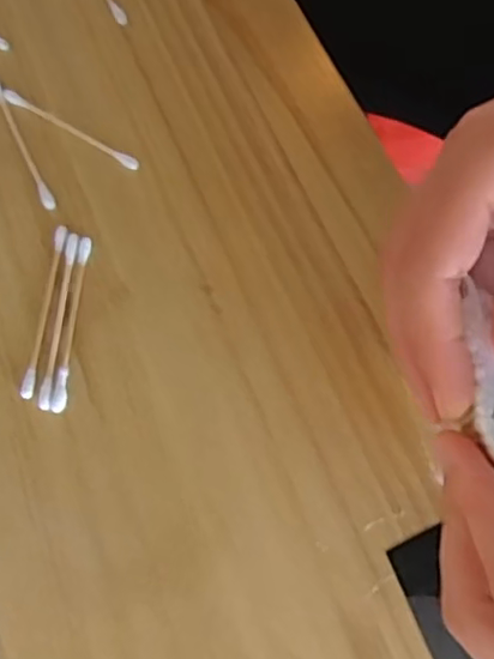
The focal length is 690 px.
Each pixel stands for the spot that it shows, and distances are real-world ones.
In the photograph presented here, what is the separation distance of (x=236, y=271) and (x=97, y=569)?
0.127 metres

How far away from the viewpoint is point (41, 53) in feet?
1.020

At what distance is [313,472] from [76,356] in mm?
104

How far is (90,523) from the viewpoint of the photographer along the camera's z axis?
265mm

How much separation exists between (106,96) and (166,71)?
0.100 feet

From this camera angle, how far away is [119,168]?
29.7 cm

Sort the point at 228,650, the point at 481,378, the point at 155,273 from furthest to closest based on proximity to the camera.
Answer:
1. the point at 155,273
2. the point at 228,650
3. the point at 481,378

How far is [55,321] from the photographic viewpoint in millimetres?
281

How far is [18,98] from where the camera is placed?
30.3 cm

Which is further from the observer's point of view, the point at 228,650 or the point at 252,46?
the point at 252,46

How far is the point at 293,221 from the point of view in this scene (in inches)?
11.76

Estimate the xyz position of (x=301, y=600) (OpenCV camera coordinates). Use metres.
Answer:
(0.019, 0.097, 0.265)

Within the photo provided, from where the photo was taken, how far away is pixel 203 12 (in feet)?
1.032

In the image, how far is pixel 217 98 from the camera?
1.016 ft

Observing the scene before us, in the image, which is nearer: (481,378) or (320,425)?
(481,378)

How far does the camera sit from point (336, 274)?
0.292 m

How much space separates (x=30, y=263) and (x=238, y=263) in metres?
0.089

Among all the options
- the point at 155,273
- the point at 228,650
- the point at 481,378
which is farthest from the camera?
the point at 155,273

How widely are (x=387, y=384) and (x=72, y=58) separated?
0.674ft

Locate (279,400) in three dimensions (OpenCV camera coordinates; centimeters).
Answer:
(1.3, 2.8, 28.0)

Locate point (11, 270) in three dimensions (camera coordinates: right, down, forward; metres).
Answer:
(-0.101, -0.025, 0.289)

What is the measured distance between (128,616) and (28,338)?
11.1cm

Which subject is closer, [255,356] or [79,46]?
[255,356]
